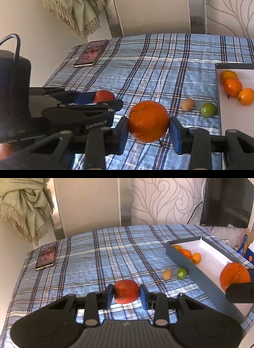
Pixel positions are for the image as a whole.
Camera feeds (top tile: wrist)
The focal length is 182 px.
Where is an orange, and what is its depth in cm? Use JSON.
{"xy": [148, 121], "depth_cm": 12.7}
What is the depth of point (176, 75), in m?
0.428
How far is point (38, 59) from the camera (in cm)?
58.2
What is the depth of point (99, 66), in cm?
52.8
